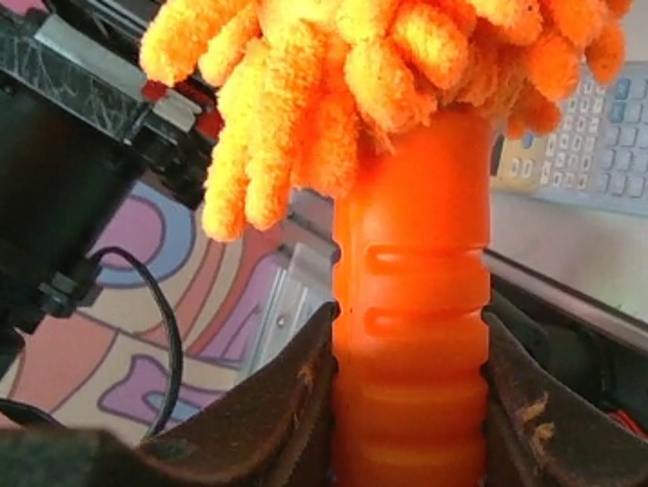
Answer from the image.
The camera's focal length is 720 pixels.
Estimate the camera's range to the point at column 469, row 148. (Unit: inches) 4 inches
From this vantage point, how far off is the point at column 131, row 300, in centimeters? 58 centimeters
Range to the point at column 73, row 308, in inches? 8 inches
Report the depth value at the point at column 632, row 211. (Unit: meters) 0.36 meters
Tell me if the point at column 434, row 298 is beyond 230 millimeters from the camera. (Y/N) N
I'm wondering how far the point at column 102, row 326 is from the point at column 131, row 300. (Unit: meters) 0.03 meters
